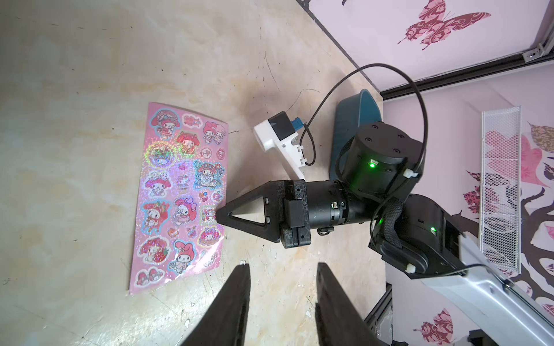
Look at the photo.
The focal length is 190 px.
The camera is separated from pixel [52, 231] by 142 millimetres.
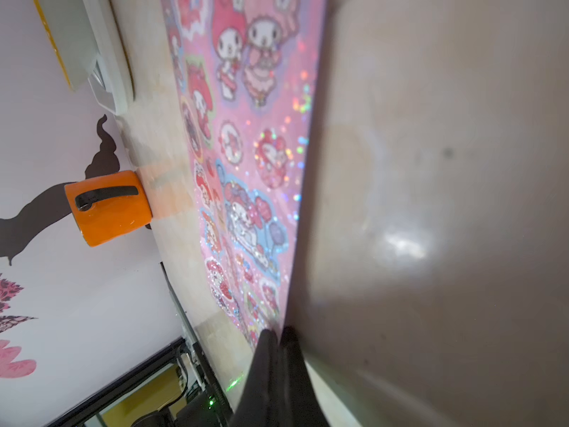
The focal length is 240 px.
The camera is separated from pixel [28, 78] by 314 millimetres.
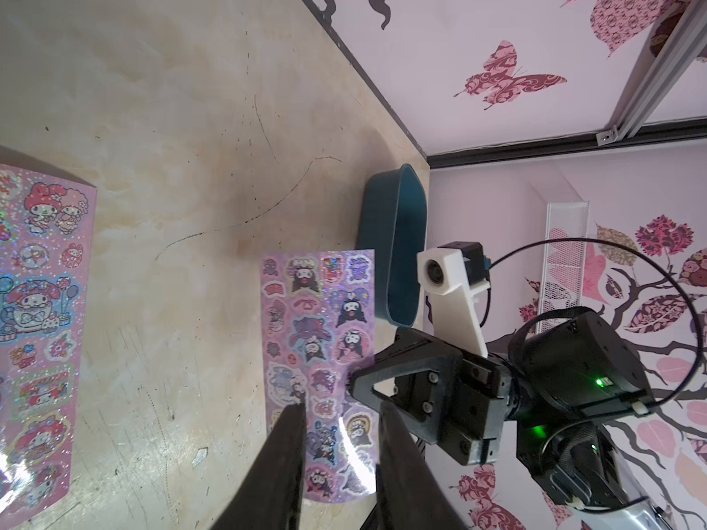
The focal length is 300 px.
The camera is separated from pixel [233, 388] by 268 millimetres.
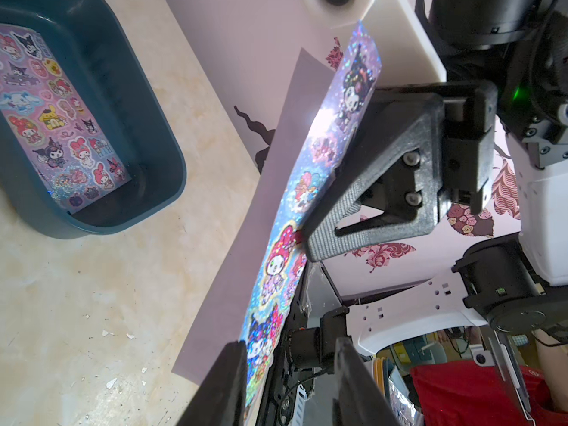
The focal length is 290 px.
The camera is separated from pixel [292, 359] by 542 millimetres.
